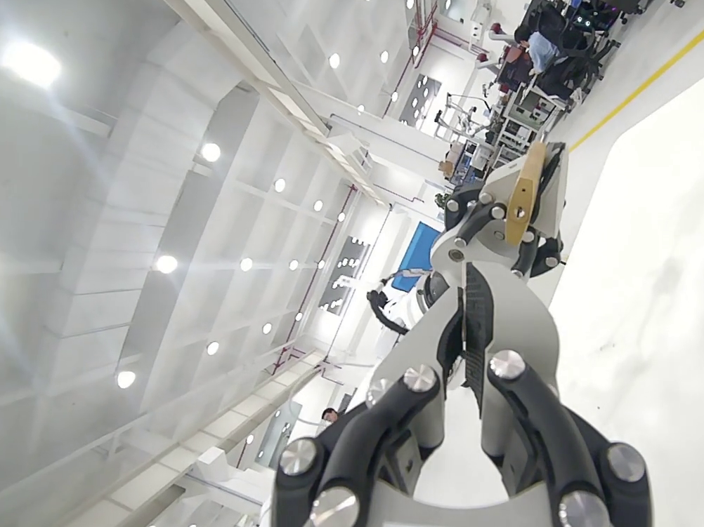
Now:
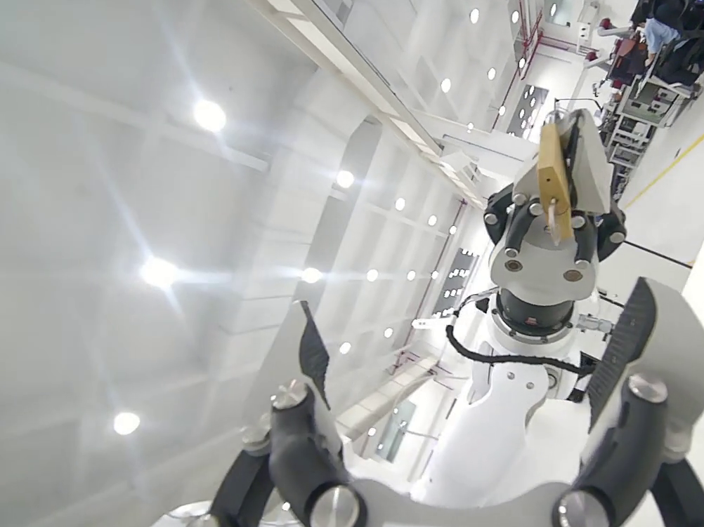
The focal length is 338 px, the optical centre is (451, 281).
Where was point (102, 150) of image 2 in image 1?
out of view
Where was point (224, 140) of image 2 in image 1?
[55, 96]
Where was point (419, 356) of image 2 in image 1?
[304, 352]
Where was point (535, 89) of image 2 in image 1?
[428, 80]
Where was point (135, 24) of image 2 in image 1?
out of view
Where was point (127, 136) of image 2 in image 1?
out of view
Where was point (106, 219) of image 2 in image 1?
out of view
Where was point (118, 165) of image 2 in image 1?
out of view
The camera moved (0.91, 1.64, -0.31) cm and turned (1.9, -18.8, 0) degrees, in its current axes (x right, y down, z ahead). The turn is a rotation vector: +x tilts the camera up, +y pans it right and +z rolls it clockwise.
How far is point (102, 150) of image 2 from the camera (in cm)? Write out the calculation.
Same point in image 1: out of view, so can't triangulate
Depth ≈ 237.3 cm
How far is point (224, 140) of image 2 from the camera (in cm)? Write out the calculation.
Same point in image 1: (55, 96)
Lens distortion: too large to triangulate
Depth ≈ 312.1 cm
